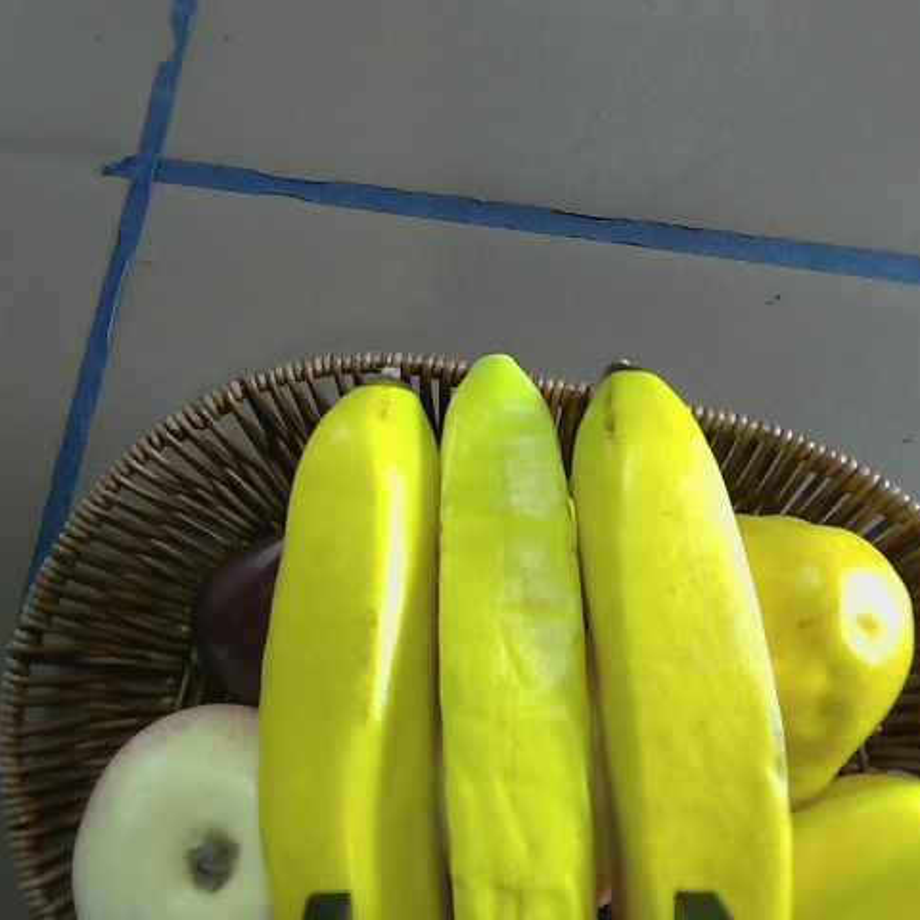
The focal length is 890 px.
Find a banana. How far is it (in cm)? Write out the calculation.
Pixel: (689, 713)
Endpoints: (594, 655), (764, 637)
Size in the image = √((764 - 594)² + (655 - 637)²) = 171 px
Physical size ≈ 3.0 cm
Depth = focal length · physical size / size in the image = 890 · 3.0 / 171 = 15.6 cm
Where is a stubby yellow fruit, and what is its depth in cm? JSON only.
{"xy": [834, 598], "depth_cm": 21.7}
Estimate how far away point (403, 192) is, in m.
0.33
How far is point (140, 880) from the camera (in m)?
0.22
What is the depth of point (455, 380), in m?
0.27
